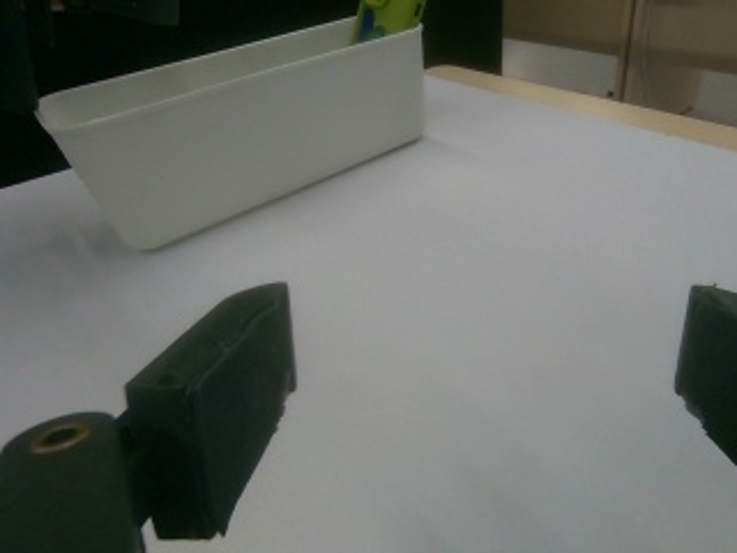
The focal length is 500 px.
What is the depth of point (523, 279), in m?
0.29
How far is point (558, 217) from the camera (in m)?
0.34
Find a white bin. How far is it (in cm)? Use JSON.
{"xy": [196, 137], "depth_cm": 32.7}
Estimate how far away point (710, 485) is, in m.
0.18
